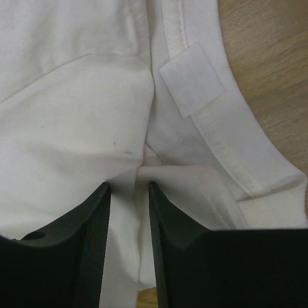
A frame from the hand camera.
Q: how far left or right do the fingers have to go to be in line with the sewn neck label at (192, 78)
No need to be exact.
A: Right 4 cm
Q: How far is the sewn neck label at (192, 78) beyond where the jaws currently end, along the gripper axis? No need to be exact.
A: About 4 cm
